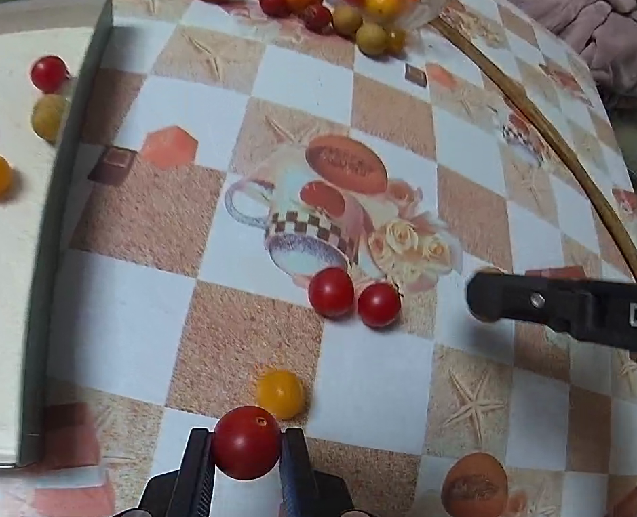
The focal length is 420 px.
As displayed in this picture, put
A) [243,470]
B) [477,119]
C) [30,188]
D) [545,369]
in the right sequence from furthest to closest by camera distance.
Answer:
[477,119]
[545,369]
[30,188]
[243,470]

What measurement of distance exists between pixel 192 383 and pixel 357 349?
8.4 centimetres

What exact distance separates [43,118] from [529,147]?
379mm

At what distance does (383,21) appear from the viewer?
1.053 ft

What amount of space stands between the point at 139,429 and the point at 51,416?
0.135 feet

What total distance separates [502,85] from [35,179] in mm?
404

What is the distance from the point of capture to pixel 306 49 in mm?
292

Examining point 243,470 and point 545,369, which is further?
point 545,369

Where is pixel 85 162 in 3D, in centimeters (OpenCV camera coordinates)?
(-12.3, -5.7, 19.8)

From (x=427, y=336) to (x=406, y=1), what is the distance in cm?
28.4

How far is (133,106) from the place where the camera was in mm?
222

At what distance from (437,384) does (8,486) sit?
222 millimetres

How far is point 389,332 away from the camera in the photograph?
0.719 ft

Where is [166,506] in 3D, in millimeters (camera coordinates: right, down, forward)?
(-30, 50, 70)

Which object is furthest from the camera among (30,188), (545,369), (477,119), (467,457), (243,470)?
(477,119)

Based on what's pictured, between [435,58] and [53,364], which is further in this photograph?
[435,58]

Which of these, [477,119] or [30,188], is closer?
[30,188]

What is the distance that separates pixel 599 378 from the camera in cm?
27.7

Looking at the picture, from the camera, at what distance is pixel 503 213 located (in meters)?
0.29

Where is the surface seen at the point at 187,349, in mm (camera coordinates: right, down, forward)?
(-59, 41, 179)

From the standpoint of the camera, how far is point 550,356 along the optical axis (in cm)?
26.1

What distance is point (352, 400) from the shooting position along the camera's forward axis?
197 millimetres

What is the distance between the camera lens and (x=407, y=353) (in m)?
0.22
